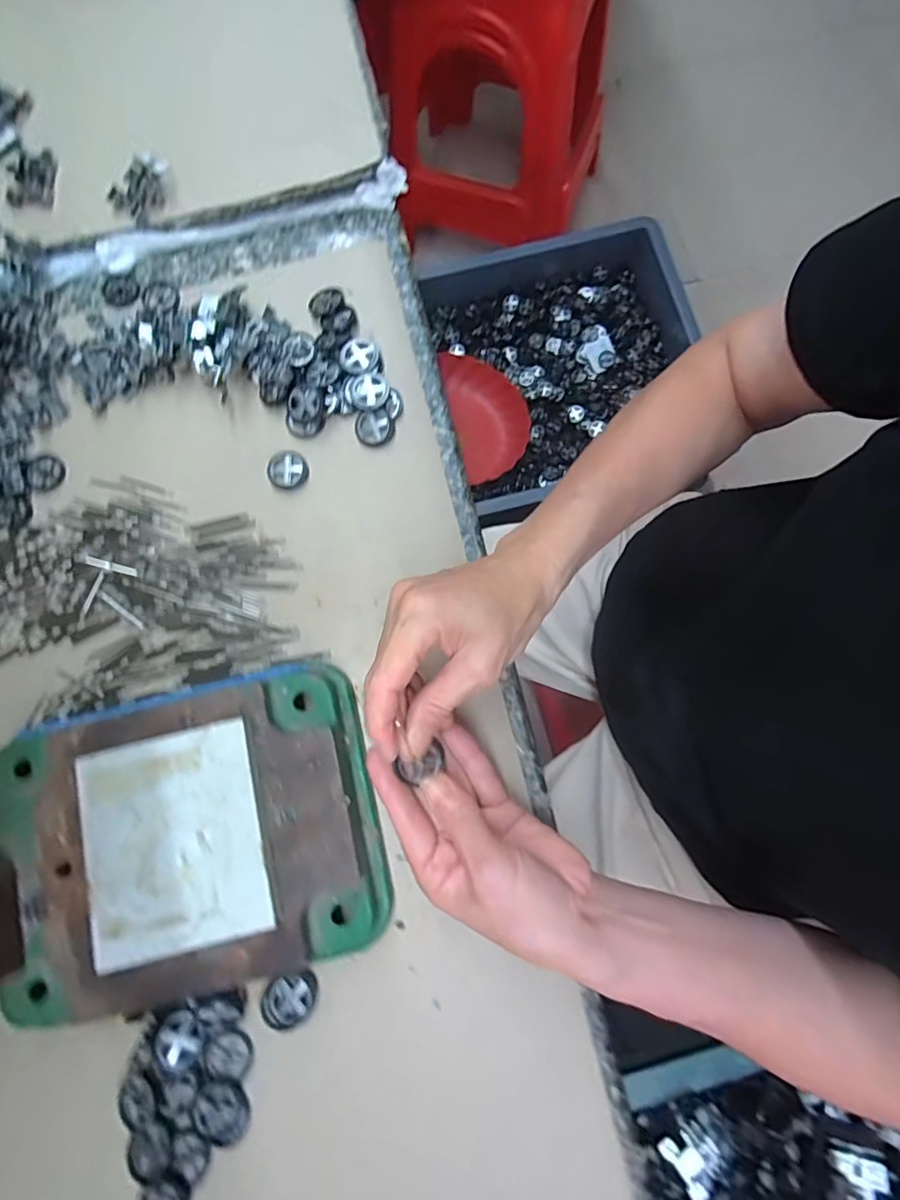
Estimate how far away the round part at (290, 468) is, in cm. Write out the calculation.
Edge pixels: (266, 471), (309, 471)
True size ≈ 3.1 cm
Size in pixels = 309 - 266 = 43 px
Focal length ≈ 540 px
Depth = focal length × true size / size in pixels = 540 × 3.1 / 43 = 38.9 cm
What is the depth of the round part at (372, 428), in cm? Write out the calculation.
Edge pixels: (354, 428), (395, 428)
True size ≈ 2.9 cm
Size in pixels = 395 - 354 = 41 px
Depth = focal length × true size / size in pixels = 540 × 2.9 / 41 = 38.2 cm
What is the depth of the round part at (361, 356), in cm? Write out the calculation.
Edge pixels: (338, 357), (380, 357)
True size ≈ 2.9 cm
Size in pixels = 380 - 338 = 42 px
Depth = focal length × true size / size in pixels = 540 × 2.9 / 42 = 37.3 cm
